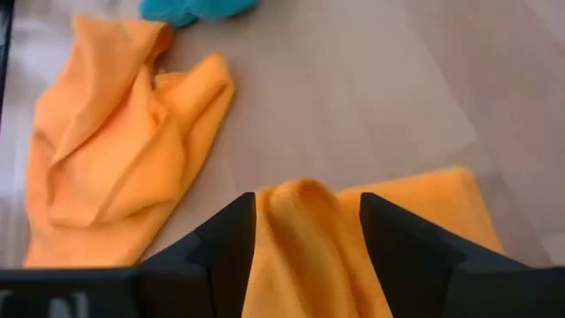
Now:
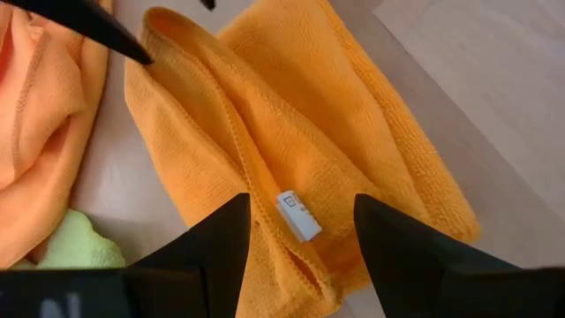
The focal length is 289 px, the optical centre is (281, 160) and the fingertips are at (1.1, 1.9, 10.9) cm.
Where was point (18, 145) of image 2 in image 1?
[105, 210]
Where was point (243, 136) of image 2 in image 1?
out of view
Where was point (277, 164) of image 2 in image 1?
out of view
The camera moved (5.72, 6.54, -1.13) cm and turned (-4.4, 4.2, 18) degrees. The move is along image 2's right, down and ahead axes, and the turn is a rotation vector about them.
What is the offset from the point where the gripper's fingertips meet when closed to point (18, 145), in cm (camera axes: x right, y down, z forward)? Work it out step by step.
In image 1: (105, 210)
Lens distortion: small
With the camera's turn undone = (105, 210) rotated by (4.4, -4.2, -18) degrees = (100, 246)
Disparity in y = 246 − 145 = 101 px
Pixels from centre = 246 − 160 = 86 px
Depth = (focal length × move down − pixels from centre × move ahead) ÷ disparity = (289 × 6.54 − 86 × (-1.13)) ÷ 101 = (1890.06 − (-97.18)) ÷ 101 = 1987.24 ÷ 101 = 19.7 cm
Right of the camera ≈ -18.2 cm
Down from the camera ≈ -1.1 cm
Offset = (right, down, depth) − fingertips = (-18.2, -1.1, 19.7) − (1.1, 1.9, 10.9) = (-19.3, -3.0, 8.8) cm
Between the fingers? no
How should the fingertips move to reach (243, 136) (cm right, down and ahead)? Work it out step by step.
In image 1: out of view, so can't triangulate
Depth ≈ 13.2 cm
Right of the camera = (x − centre x) × depth ÷ focal length = (243 − 281) × 13.2 ÷ 289 = -1.7 cm
Down from the camera = (y − centre y) × depth ÷ focal length = (136 − 160) × 13.2 ÷ 289 = -1.1 cm
Offset = (right, down, depth) − fingertips = (-1.7, -1.1, 13.2) − (1.1, 1.9, 10.9) = (-2.8, -3.0, 2.3) cm
Between the fingers? no
